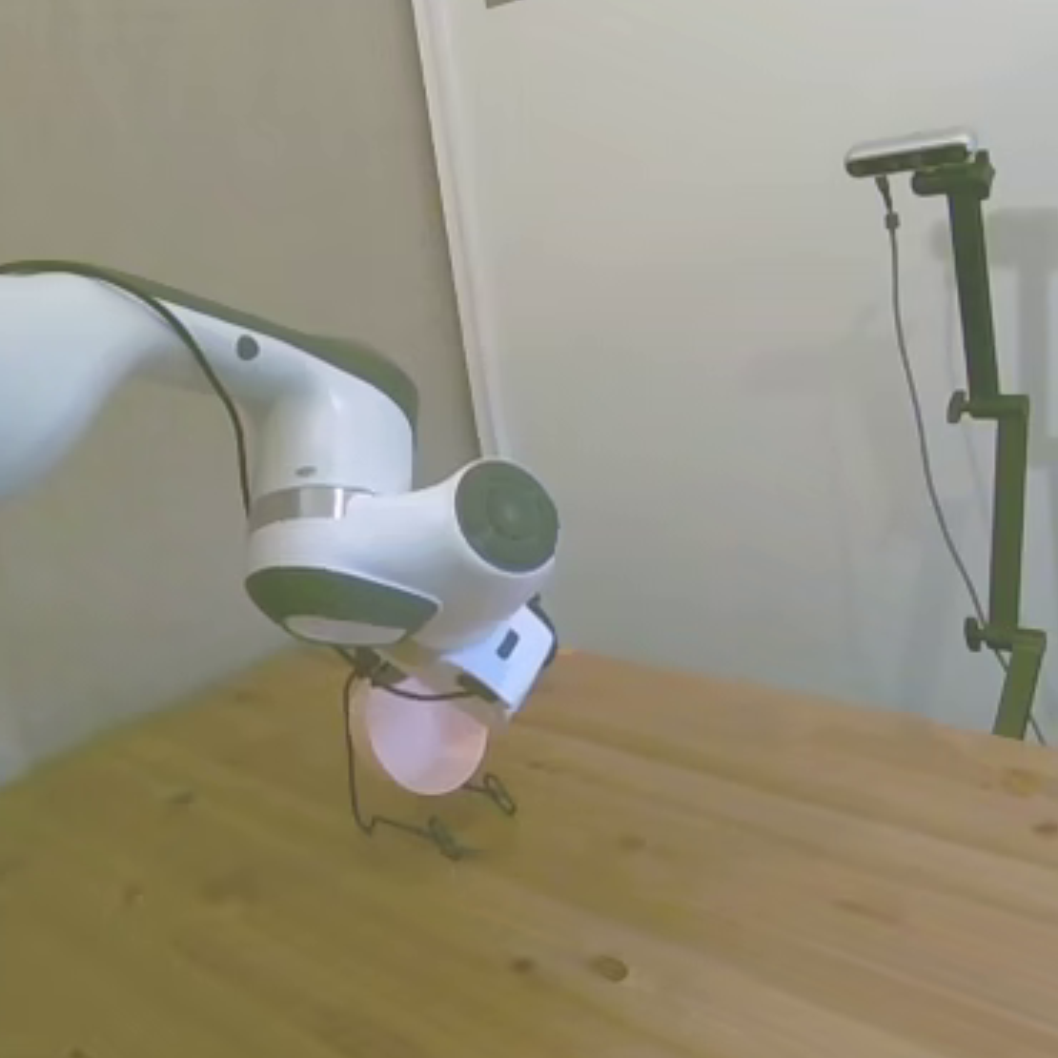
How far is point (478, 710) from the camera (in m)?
0.820
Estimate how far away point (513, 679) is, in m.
0.755
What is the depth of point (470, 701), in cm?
81.6
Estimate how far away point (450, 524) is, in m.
0.616
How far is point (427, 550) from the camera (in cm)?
62.0
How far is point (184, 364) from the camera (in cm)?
60.7
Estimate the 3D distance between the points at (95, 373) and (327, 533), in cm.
15.3
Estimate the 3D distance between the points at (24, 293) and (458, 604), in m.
0.282
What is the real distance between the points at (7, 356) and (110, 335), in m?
0.065
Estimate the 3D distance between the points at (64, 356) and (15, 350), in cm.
2.6
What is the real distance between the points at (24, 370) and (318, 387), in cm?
19.5
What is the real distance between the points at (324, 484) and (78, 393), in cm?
15.7
